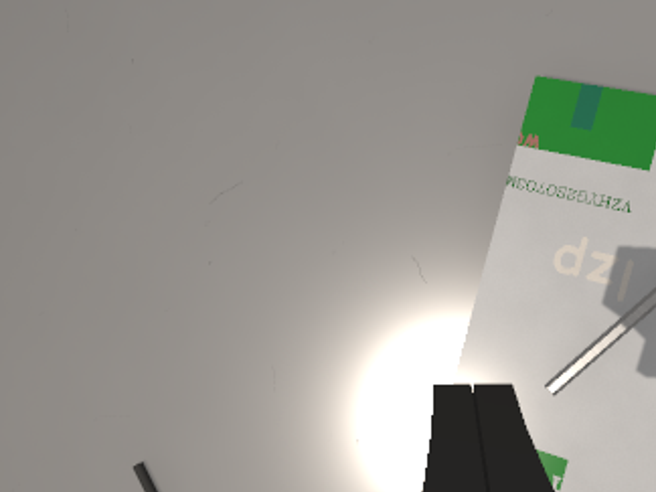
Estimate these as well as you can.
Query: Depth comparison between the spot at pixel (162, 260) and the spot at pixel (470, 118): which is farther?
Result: the spot at pixel (162, 260)
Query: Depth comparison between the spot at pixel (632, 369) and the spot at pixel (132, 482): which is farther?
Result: the spot at pixel (132, 482)
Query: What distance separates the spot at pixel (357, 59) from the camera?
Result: 10.7 inches
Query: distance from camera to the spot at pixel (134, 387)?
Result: 12.0 inches
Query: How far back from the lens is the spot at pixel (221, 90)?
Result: 11.8 inches
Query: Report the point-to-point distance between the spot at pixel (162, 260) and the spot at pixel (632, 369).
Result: 8.6 inches
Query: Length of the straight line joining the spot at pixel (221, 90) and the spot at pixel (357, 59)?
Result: 2.7 inches
